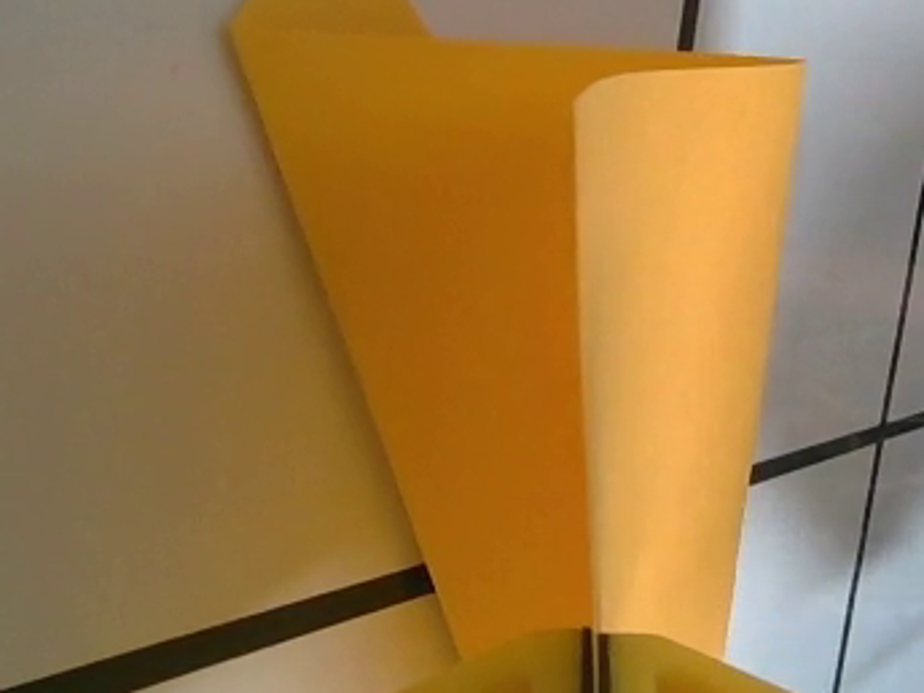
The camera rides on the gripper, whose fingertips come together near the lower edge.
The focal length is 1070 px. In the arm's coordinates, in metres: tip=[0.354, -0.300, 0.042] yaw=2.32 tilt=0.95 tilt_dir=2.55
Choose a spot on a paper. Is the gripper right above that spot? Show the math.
Paper: pixel (541, 226)
Spot straight below the gripper: (352, 576)
Error right in the picture ≈ 0.004 m
Error up in the picture ≈ 0.040 m
Picture right, in the arm's axes = (cos(yaw), sin(yaw)) = (cos(2.32), sin(2.32)) = (-0.681, 0.732)
Picture up, in the arm's axes = (-sin(yaw), cos(yaw)) = (-0.732, -0.681)
Move = error right · picture right + error up · picture up = 0.004 · (-0.681, 0.732) + 0.040 · (-0.732, -0.681) = (-0.032, -0.024) m
Target = tip + move = (0.354, -0.300) + (-0.032, -0.024) = (0.322, -0.324) m
Length of the move = √((-0.032)² + (-0.024)²) = 0.040 m
Lined up (within 0.02 m)? 0.040 ≥ 0.02, so no
